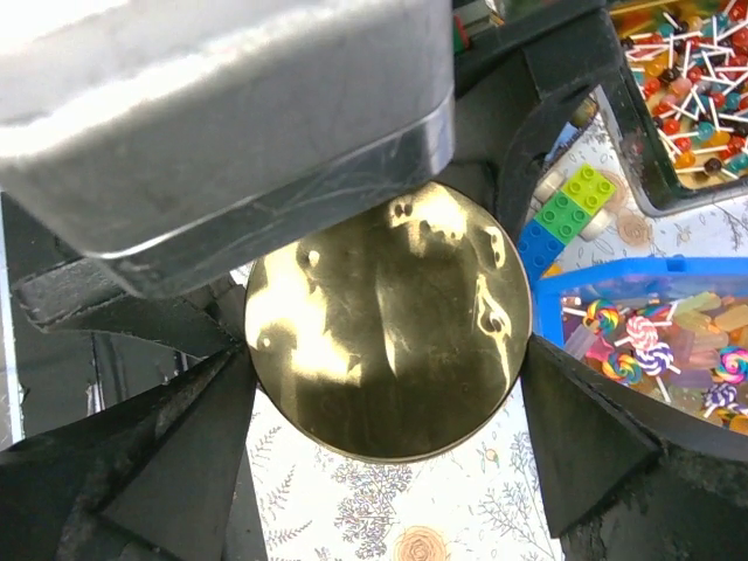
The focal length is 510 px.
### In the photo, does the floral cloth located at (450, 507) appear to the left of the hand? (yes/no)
no

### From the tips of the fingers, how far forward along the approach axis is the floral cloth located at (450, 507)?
32 millimetres in the pointing direction.

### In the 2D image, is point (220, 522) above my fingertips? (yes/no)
No.

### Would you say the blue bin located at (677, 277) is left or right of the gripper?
Hmm, right.

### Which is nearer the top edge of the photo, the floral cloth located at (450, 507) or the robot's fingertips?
The robot's fingertips are nearer the top of the photo than the floral cloth located at (450, 507).

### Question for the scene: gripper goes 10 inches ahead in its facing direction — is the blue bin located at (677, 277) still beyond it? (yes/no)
no

